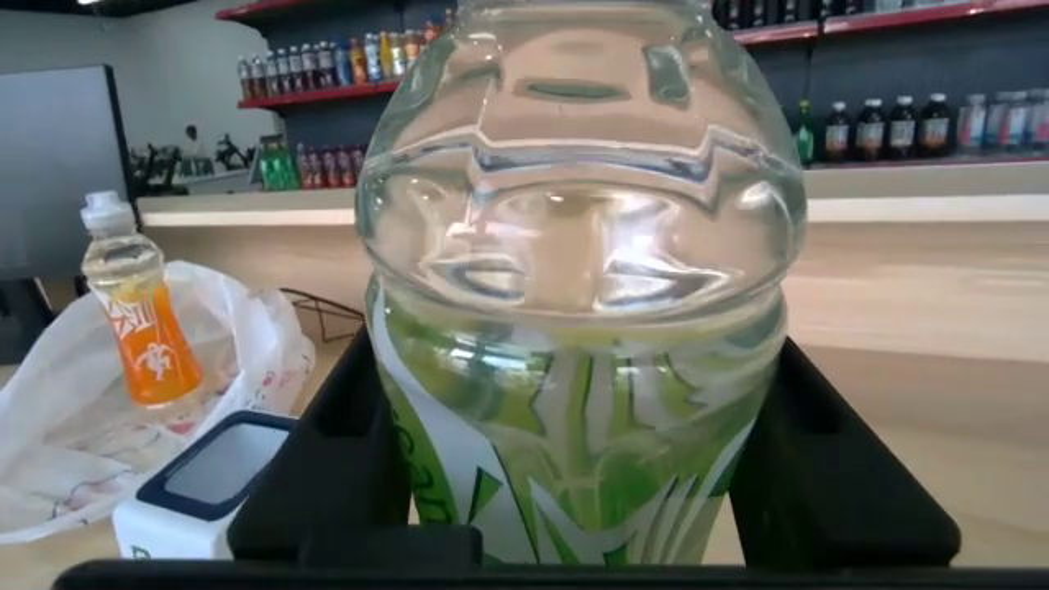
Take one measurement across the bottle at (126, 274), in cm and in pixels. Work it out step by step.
Physical span ≈ 21.6 cm
Edge pixels: (96, 194), (175, 401)
Apparent span = √((175 - 96)² + (401 - 194)²) = 222 px
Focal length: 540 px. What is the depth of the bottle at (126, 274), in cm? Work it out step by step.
Depth = focal length · physical span / apparent span = 540 · 21.6 / 222 = 52.5 cm
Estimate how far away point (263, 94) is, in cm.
200.7
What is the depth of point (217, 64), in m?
2.962
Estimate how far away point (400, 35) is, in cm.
189.0
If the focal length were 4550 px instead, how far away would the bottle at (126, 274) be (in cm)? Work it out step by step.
Depth = focal length · physical span / apparent span = 4550 · 21.6 / 222 = 442.7 cm
